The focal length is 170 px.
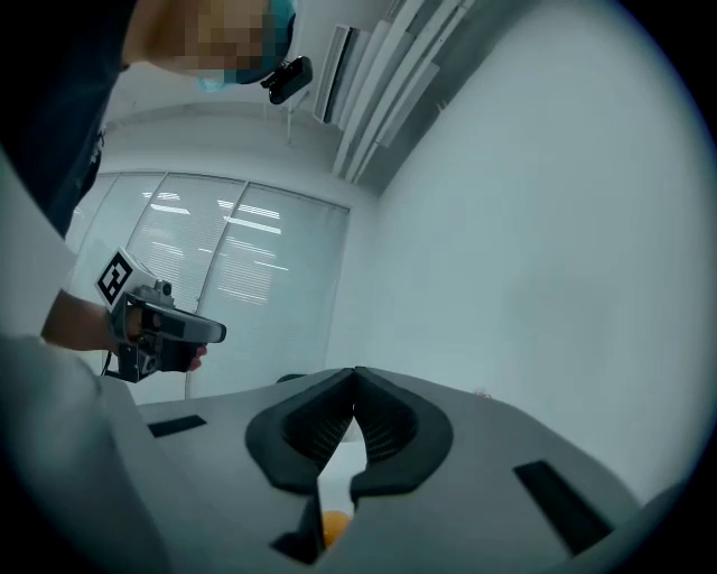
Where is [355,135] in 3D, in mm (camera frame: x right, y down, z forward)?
(-32, -1440, 1330)

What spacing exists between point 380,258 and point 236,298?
1283 millimetres

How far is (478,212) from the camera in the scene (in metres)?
0.579

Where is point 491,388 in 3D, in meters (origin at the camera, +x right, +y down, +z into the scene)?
(0.407, 0.323, 0.392)

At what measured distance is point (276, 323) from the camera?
51.45 inches

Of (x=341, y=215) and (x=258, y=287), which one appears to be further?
(x=341, y=215)

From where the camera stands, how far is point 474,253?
1.901ft

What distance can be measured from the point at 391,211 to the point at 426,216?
1.996 ft

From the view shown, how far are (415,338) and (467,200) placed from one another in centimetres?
70.5

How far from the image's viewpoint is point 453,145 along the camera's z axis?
76.2 centimetres

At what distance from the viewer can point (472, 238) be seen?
1.974 feet

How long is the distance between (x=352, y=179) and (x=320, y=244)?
93.8 cm

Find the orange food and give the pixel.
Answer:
[333,527]

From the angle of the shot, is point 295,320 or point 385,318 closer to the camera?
point 385,318

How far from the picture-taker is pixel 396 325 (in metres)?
1.002

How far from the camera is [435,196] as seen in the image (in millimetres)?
880

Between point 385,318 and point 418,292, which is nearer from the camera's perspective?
point 418,292

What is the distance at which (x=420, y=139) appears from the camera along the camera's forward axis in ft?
3.876
